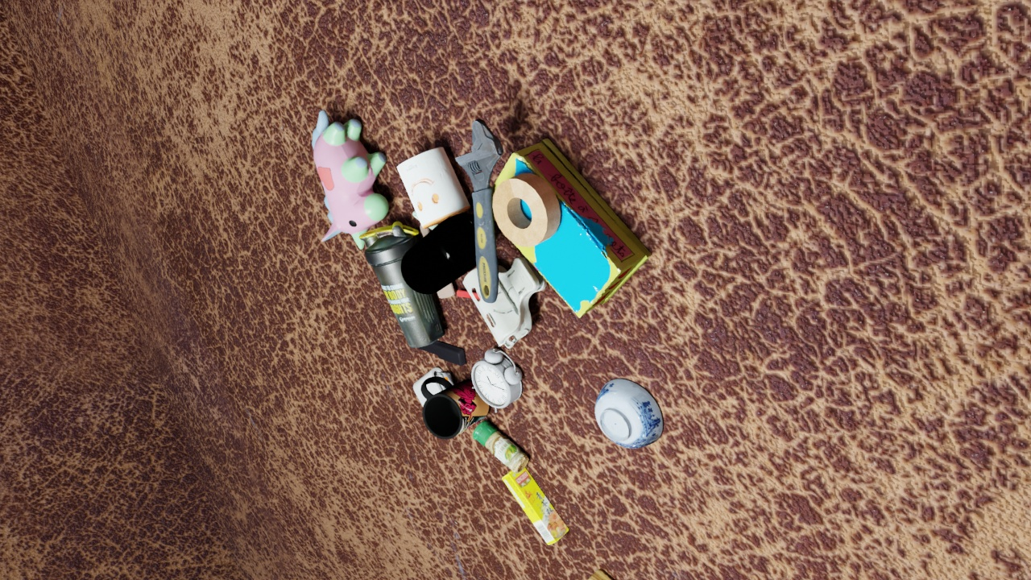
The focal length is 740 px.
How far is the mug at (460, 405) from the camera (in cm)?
132.6
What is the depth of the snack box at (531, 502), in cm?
134.2
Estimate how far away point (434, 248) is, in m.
1.113
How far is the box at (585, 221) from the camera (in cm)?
101.2
